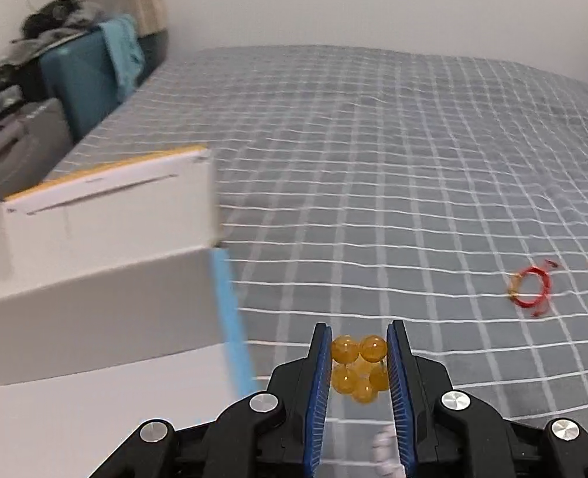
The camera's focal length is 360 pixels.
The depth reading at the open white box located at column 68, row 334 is 26.8 centimetres.
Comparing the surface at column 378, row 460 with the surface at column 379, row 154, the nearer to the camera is the surface at column 378, row 460.
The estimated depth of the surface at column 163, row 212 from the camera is 46.4 centimetres.
